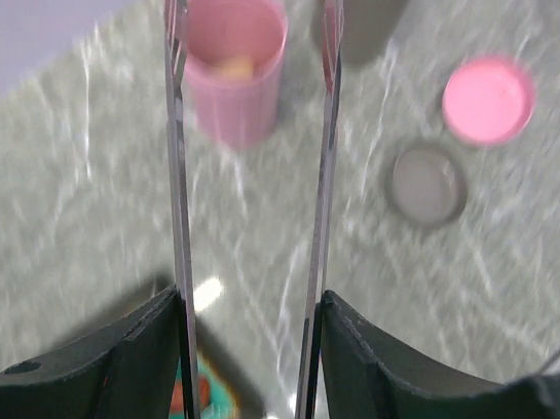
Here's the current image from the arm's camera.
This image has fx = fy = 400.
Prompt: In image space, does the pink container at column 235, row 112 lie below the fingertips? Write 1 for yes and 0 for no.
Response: 0

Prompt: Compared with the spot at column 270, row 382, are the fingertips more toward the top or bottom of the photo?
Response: top

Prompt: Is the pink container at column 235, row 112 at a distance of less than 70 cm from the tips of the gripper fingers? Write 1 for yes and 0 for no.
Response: 1

